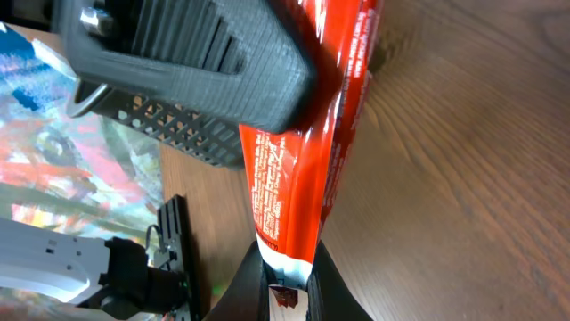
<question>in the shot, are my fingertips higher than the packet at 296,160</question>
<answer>no</answer>
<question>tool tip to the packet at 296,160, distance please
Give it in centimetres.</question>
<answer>5</answer>
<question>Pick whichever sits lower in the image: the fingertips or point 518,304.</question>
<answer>point 518,304</answer>
